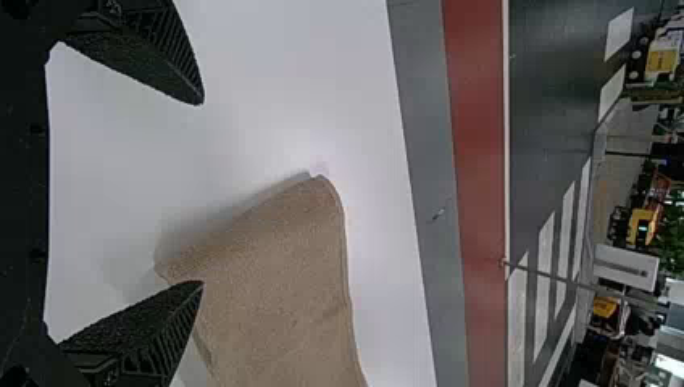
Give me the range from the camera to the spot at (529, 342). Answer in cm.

474.0 cm

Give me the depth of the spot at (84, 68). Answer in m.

0.237 m

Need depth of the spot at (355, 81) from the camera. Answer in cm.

41.3 cm

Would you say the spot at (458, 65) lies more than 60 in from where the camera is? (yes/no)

yes

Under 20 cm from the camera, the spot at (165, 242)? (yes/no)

no

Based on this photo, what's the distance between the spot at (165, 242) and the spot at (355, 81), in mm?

268 mm

